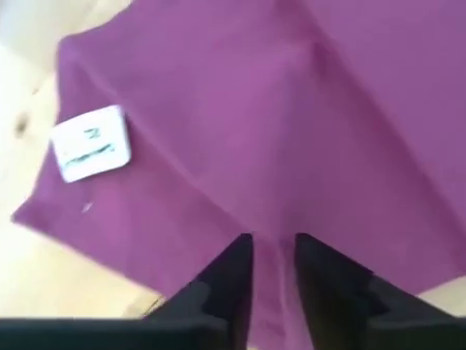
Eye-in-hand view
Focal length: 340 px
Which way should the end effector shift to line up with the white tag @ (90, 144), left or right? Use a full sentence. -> Compared with the jaws, the white tag @ (90, 144) is off to the left.
